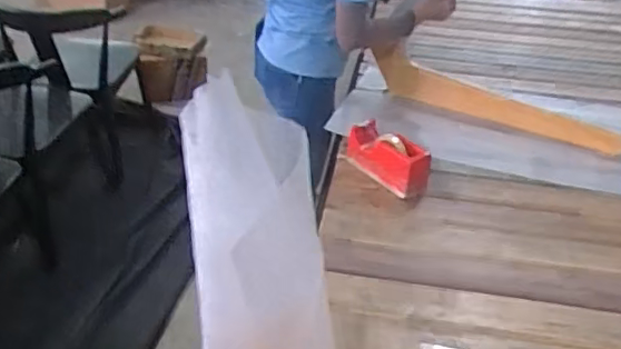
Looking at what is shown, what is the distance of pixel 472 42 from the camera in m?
2.437

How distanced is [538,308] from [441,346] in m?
0.228

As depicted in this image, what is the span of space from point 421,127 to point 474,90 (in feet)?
1.059

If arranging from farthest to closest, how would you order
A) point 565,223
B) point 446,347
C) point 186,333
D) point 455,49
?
point 455,49
point 186,333
point 565,223
point 446,347

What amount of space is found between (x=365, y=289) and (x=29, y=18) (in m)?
2.051

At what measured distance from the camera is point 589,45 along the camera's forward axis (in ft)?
8.419

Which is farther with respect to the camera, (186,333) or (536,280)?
(186,333)

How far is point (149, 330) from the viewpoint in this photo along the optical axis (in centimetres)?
241.6

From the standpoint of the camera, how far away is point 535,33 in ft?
8.643

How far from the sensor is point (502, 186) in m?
1.648

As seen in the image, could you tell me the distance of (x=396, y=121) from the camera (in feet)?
6.026

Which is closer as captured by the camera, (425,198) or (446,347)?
(446,347)

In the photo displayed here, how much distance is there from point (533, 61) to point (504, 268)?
1212 mm

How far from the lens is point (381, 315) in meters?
1.235

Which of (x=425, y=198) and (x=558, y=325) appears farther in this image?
(x=425, y=198)

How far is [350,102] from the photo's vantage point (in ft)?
6.723

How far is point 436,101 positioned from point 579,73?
0.608 metres

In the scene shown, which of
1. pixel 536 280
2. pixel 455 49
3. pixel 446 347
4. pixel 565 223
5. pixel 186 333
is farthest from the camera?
pixel 455 49

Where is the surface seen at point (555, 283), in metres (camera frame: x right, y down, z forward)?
(0.504, 0.225, 1.337)

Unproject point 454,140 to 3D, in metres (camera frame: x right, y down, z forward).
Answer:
(0.394, -0.093, 1.780)

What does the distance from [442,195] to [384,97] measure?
580 millimetres

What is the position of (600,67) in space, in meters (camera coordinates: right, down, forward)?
(1.047, -0.388, 2.350)

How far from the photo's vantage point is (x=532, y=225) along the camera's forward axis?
1.501 metres
